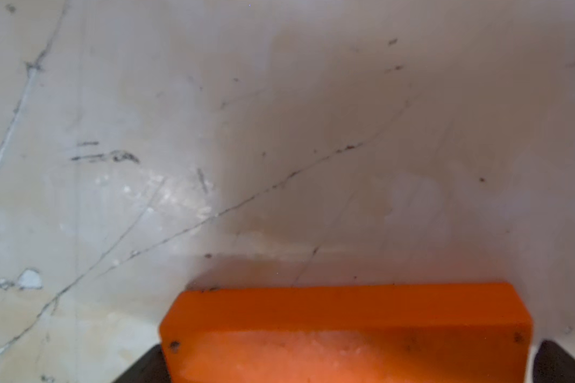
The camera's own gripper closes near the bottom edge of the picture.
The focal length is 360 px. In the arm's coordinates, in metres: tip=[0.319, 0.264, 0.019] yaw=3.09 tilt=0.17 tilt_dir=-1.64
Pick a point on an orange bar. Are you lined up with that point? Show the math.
Orange bar: pixel (378, 348)
Spot straight below the gripper: (343, 371)
Gap right in the image ≈ 0.008 m
Gap up in the image ≈ 0.010 m
Image right, in the arm's axes = (cos(yaw), sin(yaw)) = (cos(3.09), sin(3.09)) = (-0.999, 0.052)
Image up, in the arm's axes = (-sin(yaw), cos(yaw)) = (-0.052, -0.999)
Move = gap right × image right + gap up × image up = 0.008 × (-0.999, 0.052) + 0.010 × (-0.052, -0.999) = (-0.009, -0.010) m
New position = tip + move = (0.319, 0.264) + (-0.009, -0.010) = (0.310, 0.254) m
Distance to move = √((-0.009)² + (-0.010)²) = 0.013 m
Lined up (within 0.02 m)? 0.013 < 0.02, so yes
